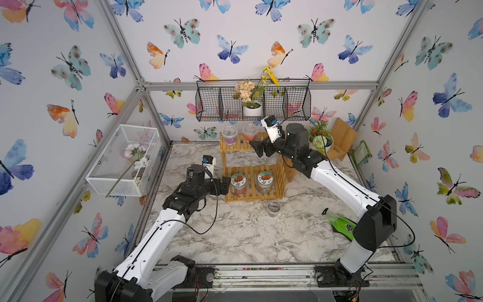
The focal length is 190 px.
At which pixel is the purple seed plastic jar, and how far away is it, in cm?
(230, 133), 79.9 cm
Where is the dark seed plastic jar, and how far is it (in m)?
(274, 206), 0.888 m
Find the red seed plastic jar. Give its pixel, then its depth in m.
(249, 131), 0.802 m
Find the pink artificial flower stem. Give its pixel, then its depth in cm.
(135, 151), 75.8 cm
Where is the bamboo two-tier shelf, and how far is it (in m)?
(264, 182), 0.919 m
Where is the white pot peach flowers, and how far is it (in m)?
(251, 96), 0.878 m
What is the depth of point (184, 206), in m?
0.54
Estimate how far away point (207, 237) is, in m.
0.86
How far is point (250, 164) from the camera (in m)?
1.12
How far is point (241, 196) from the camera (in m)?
0.96
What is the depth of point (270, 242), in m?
0.84
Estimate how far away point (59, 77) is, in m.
0.58
